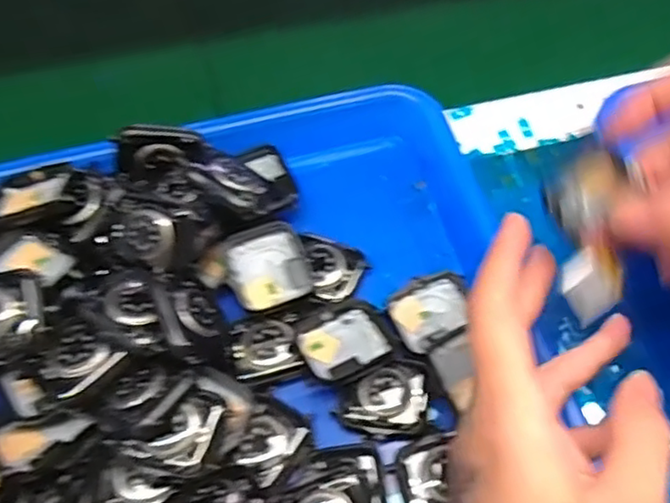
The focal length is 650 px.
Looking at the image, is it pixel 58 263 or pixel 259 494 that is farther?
pixel 58 263

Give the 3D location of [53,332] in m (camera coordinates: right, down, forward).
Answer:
(-0.119, 0.035, 0.294)

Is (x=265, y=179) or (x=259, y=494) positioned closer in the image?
(x=259, y=494)

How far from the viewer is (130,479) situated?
0.279 metres

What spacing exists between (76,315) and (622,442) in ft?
0.759

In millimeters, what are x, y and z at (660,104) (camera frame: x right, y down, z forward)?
(132, -60, 248)

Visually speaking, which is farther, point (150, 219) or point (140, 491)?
point (150, 219)

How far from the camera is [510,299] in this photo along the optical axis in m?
0.221

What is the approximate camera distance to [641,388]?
0.220 meters

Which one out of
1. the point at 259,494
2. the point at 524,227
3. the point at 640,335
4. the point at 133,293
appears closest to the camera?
the point at 524,227

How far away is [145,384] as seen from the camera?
0.285m

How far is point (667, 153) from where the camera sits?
10.40 inches

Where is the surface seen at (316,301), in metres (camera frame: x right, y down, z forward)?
(-0.008, 0.025, 0.330)

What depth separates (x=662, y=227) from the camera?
236 mm

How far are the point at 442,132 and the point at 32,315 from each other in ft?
0.729

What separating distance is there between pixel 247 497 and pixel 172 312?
8.4cm

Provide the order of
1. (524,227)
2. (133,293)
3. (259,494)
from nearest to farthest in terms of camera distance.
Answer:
1. (524,227)
2. (259,494)
3. (133,293)

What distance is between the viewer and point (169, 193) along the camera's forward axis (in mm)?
321

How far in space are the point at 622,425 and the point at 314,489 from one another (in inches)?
5.13

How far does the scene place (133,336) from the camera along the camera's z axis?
0.946ft

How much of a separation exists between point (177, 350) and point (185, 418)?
0.096ft

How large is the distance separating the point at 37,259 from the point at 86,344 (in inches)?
2.22

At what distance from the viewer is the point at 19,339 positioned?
29.1cm
